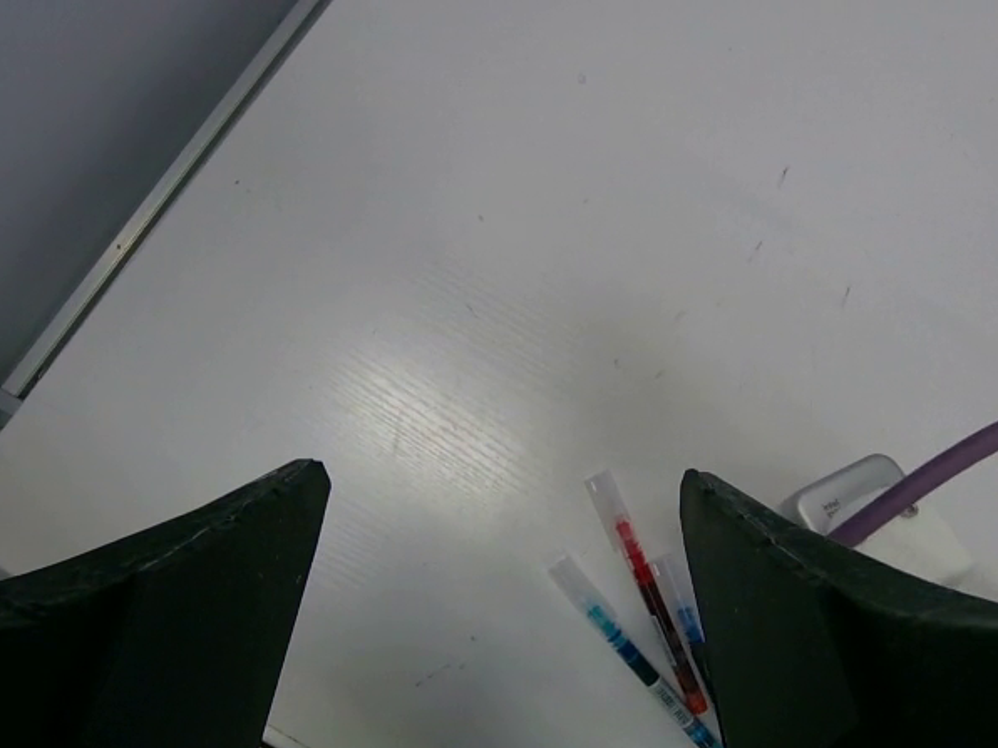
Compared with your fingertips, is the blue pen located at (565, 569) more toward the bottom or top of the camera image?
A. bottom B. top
A
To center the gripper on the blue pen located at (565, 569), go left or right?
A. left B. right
B
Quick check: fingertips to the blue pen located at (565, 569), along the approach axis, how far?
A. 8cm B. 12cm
A
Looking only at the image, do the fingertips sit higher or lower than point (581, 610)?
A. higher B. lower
A
